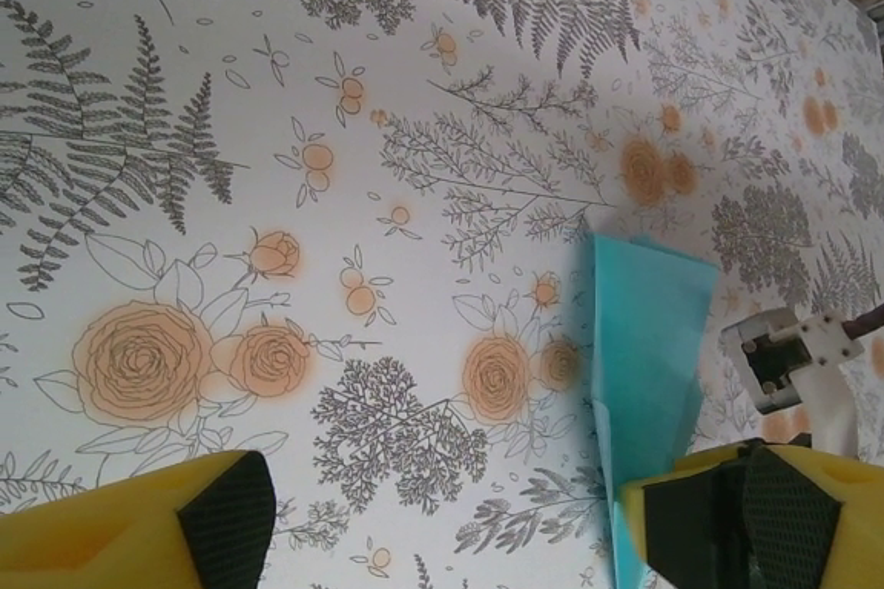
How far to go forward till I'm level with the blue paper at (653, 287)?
0.227 m
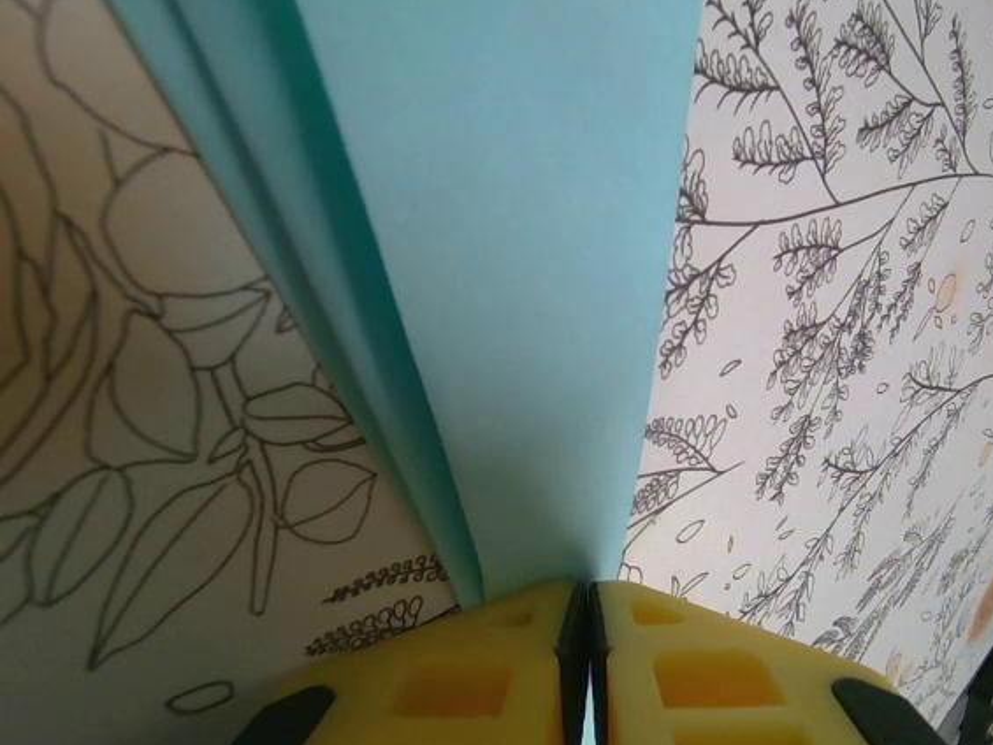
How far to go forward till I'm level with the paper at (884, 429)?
0.060 m
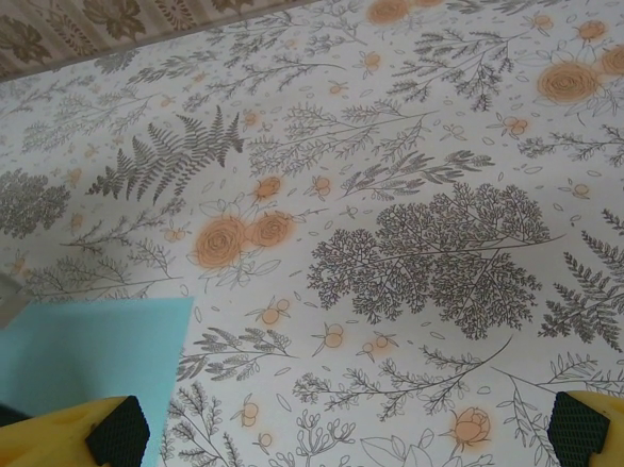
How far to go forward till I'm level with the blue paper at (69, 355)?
0.177 m
